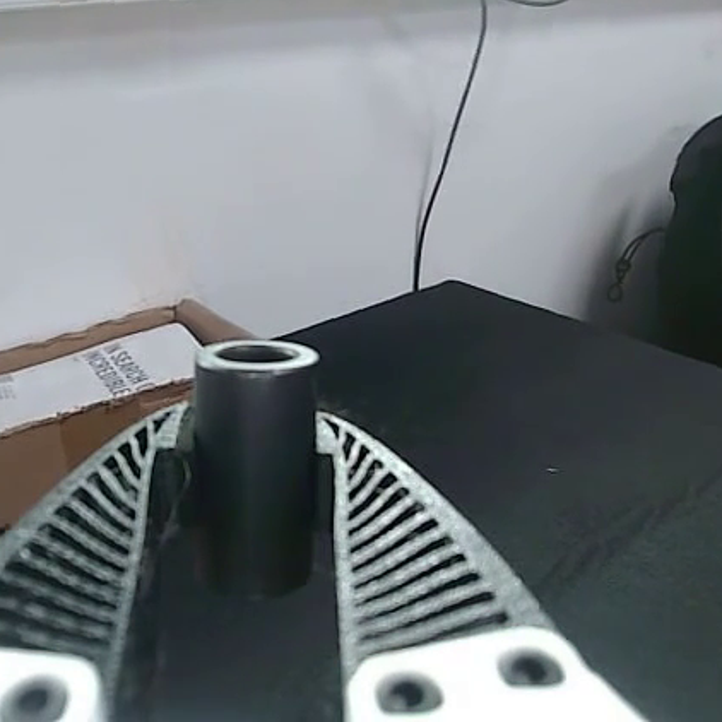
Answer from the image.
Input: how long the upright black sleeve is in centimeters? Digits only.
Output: 4.0
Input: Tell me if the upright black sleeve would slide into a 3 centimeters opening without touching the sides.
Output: yes
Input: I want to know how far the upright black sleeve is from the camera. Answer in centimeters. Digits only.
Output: 11.9
